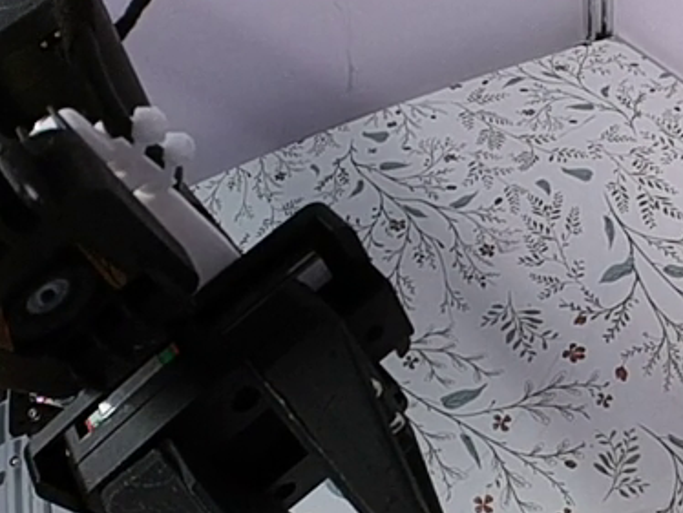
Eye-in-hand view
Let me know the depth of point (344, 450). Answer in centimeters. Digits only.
11.7
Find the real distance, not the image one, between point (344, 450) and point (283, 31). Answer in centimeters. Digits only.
64.4
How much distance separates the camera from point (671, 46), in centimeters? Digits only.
67.3
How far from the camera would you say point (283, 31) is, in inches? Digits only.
27.0
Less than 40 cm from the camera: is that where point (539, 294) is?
nope
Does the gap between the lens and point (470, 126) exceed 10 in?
yep
